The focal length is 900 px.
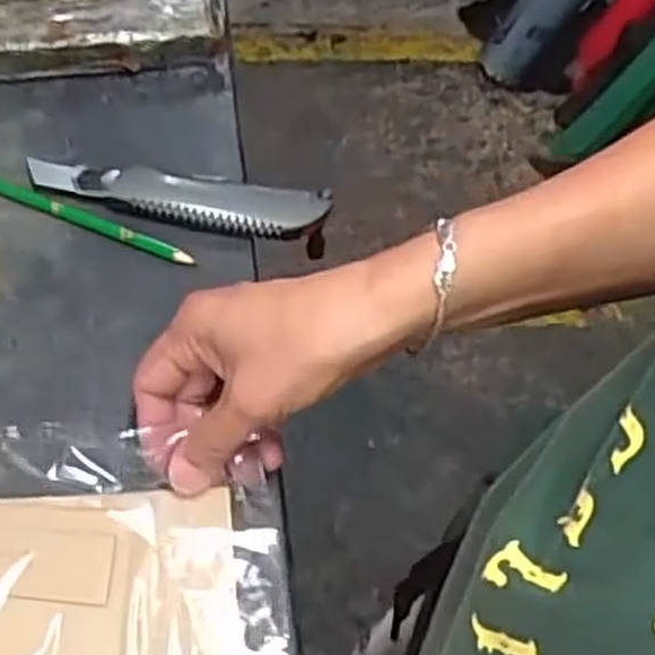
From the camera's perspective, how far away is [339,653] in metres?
1.251

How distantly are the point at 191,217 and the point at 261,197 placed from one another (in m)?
0.044

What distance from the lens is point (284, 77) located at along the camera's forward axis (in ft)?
6.428

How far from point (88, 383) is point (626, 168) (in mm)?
274

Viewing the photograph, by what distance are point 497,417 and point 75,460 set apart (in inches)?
42.79

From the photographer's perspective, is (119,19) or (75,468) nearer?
(75,468)

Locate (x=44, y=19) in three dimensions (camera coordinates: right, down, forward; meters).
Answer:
(-0.180, -0.195, 0.570)

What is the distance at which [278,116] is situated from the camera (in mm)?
1907

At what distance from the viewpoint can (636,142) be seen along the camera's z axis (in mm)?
389

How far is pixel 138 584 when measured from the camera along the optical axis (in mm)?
399

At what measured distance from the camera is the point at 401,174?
72.22 inches

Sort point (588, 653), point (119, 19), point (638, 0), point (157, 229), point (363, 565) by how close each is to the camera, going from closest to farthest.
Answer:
1. point (588, 653)
2. point (157, 229)
3. point (119, 19)
4. point (363, 565)
5. point (638, 0)

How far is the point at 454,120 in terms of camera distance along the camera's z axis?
1946mm

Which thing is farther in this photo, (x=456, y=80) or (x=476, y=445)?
(x=456, y=80)

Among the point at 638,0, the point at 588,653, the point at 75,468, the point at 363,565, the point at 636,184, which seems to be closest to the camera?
the point at 588,653

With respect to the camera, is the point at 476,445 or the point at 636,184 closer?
the point at 636,184

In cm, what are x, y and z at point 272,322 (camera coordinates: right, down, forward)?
(-2.4, -0.2, 39.5)

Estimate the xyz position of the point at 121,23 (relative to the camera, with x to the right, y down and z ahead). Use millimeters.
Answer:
(-133, -196, 582)

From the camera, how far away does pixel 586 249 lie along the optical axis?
15.12 inches

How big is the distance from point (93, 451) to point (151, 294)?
111 mm

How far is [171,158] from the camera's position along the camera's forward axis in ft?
1.898

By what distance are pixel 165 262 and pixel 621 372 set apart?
28.3 cm

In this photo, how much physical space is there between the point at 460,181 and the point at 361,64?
364 mm
